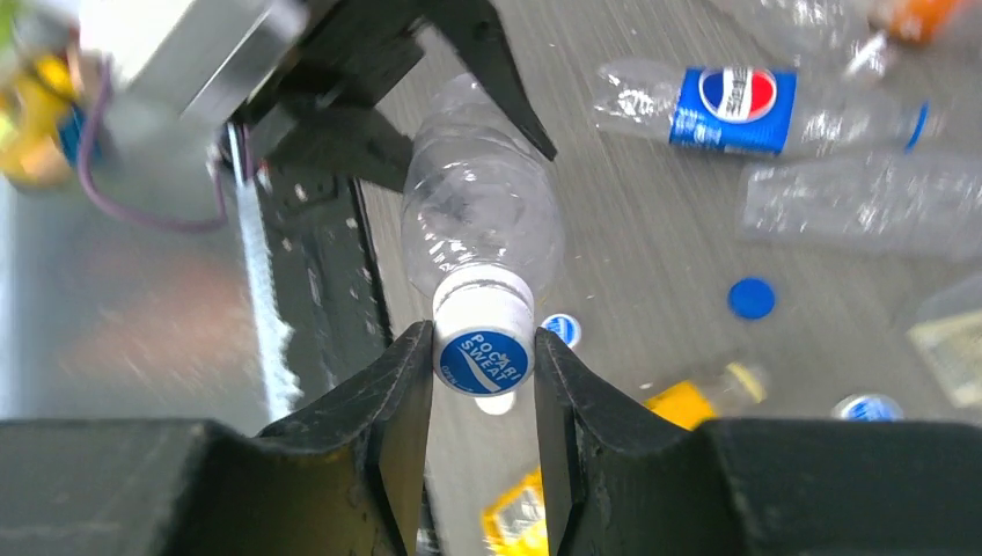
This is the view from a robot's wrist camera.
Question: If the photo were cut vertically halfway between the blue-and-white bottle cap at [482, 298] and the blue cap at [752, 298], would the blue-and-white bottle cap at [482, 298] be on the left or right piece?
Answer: Left.

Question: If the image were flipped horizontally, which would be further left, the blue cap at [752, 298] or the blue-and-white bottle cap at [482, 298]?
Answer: The blue cap.

